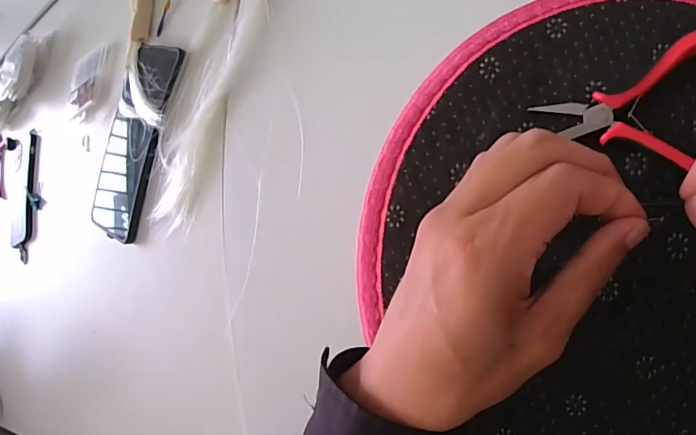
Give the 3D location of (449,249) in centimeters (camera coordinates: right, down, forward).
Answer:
(3.3, 1.0, 15.8)

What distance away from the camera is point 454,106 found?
0.25 m

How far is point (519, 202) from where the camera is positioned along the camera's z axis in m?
0.15

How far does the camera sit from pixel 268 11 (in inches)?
13.52

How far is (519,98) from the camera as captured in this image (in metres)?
0.24

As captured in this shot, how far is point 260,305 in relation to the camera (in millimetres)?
324

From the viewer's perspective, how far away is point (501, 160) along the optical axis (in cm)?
17.1

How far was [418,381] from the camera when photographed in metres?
0.17

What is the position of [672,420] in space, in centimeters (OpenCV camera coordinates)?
(14.8, 9.8, 18.2)

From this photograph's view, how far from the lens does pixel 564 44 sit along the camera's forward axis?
0.746 ft

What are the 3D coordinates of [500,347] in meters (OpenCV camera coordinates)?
(0.052, 0.045, 0.161)

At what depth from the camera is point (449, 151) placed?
251mm

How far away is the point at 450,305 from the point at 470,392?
40mm
